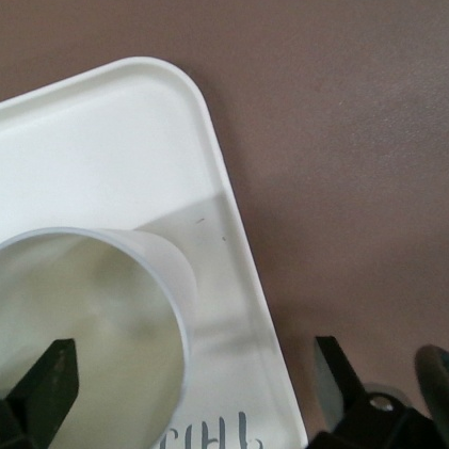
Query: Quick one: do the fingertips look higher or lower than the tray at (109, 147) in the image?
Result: lower
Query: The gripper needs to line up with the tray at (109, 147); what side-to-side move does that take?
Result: left 4.4 centimetres
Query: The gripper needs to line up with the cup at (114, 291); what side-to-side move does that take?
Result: left 4.1 centimetres
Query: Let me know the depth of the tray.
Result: 20.0 centimetres
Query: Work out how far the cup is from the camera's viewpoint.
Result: 19.8 centimetres
